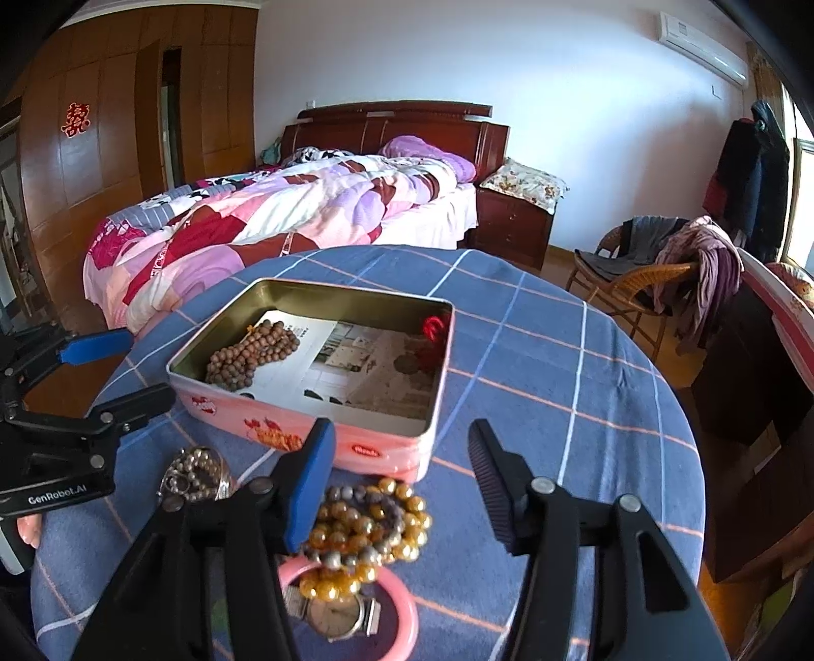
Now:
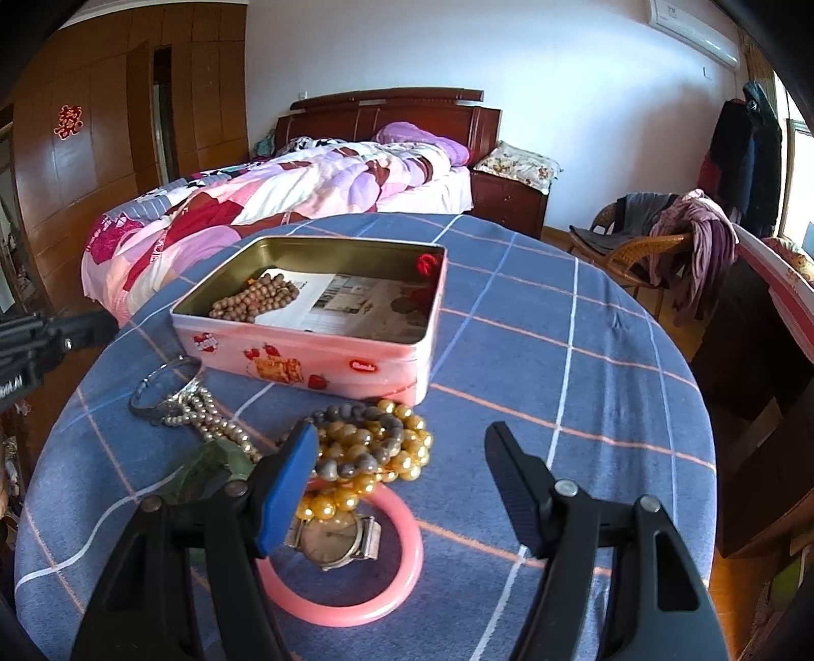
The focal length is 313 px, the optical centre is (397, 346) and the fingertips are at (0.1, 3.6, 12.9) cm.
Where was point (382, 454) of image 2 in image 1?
[383, 545]
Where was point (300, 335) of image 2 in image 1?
[302, 413]
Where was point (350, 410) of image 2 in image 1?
[351, 493]
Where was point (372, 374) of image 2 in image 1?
[374, 458]
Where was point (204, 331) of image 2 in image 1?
[202, 395]
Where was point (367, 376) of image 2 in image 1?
[369, 459]
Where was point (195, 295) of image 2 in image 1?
[192, 347]
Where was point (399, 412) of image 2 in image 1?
[400, 492]
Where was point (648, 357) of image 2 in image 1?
[650, 420]
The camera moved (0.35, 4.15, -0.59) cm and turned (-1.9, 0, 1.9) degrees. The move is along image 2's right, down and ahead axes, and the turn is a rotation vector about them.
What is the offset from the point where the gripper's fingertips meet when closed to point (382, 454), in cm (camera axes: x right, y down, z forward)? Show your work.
Same point in image 1: (383, 545)
Lens distortion: too large to triangulate
Depth by eye ≈ 13.1 cm
Right of the camera ≈ -0.6 cm
Down from the camera ≈ 4.7 cm
From the fingertips = (right, down, depth) - fingertips = (-0.6, 4.7, 13.1) - (0.1, 3.6, 12.9) = (-0.7, 1.1, 0.2) cm
Between the fingers? maybe
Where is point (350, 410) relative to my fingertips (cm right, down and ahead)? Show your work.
Same point in image 1: (351, 493)
Lens distortion: too large to triangulate
Depth by eye ≈ 17.0 cm
Right of the camera = (x - centre x) · depth / focal length = (350 - 397) · 17.0 / 313 = -2.6 cm
Down from the camera = (y - centre y) · depth / focal length = (410 - 346) · 17.0 / 313 = 3.5 cm
From the fingertips = (right, down, depth) - fingertips = (-2.6, 3.5, 17.0) - (0.1, 3.6, 12.9) = (-2.7, -0.1, 4.1) cm
Between the fingers? no
